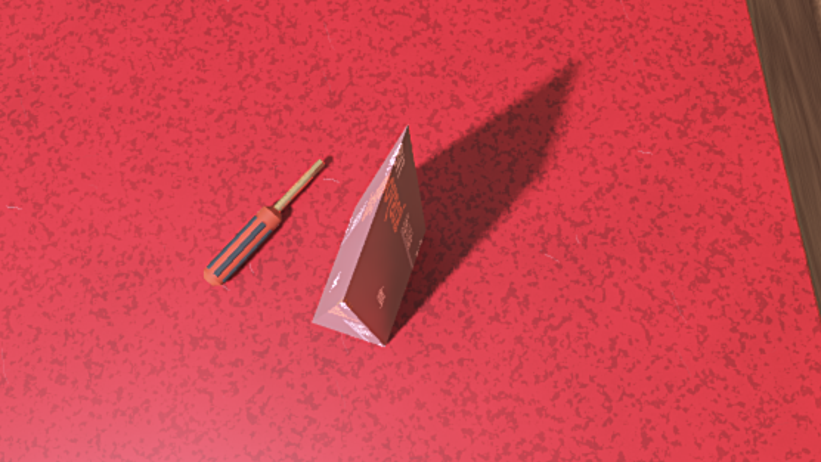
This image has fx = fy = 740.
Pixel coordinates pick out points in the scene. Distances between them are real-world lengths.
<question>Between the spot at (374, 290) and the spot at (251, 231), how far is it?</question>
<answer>Roughly 12.0 cm</answer>
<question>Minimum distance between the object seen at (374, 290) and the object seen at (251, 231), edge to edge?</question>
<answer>Roughly 2.7 cm</answer>
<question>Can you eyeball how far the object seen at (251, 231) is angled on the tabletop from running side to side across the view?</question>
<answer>Roughly 49°</answer>
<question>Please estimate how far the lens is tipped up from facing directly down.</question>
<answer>Roughly 15°</answer>
